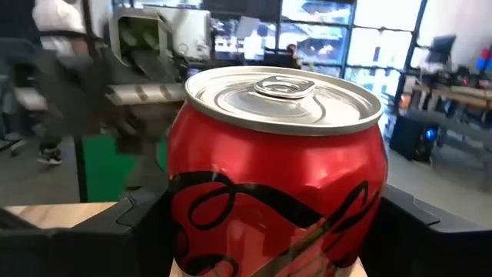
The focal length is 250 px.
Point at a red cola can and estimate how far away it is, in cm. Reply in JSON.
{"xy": [277, 162], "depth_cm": 6.2}
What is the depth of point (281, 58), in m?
3.867
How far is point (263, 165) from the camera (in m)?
0.062
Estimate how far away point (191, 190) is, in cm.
6.7
